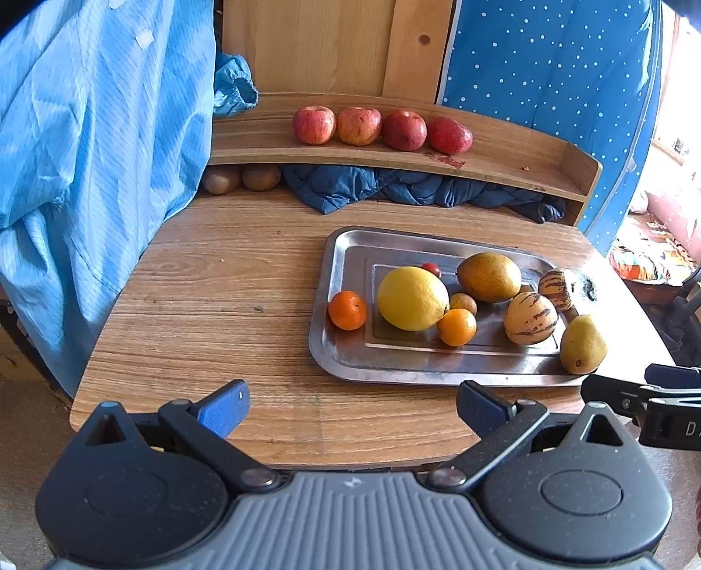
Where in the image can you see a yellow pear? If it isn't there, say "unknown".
x=582, y=344
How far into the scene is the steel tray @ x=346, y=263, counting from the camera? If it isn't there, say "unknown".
about 35.3 cm
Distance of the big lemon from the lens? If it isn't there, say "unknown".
about 26.3 cm
